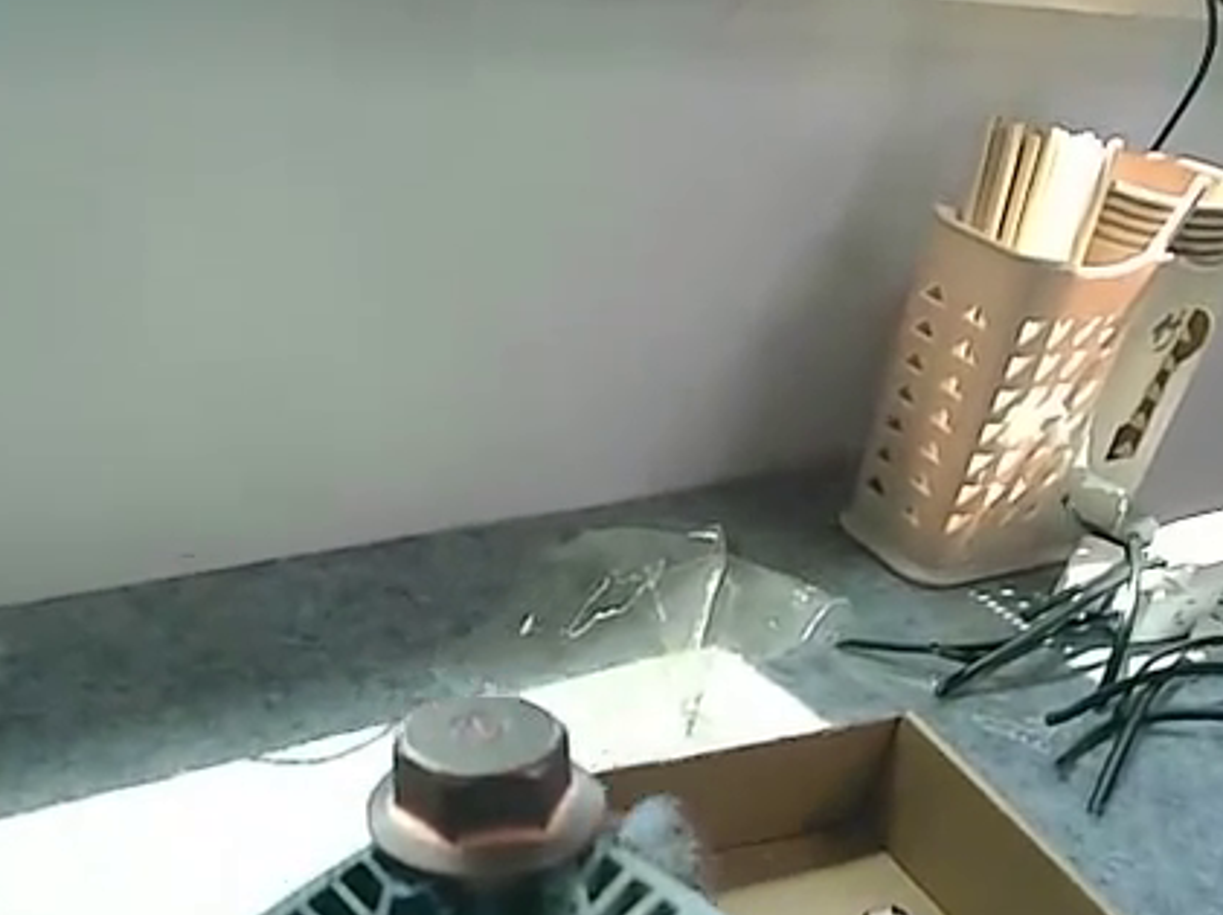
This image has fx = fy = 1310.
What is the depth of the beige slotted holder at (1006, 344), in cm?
59.0
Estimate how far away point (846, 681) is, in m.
0.544
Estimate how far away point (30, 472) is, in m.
0.484
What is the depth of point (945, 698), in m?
0.545
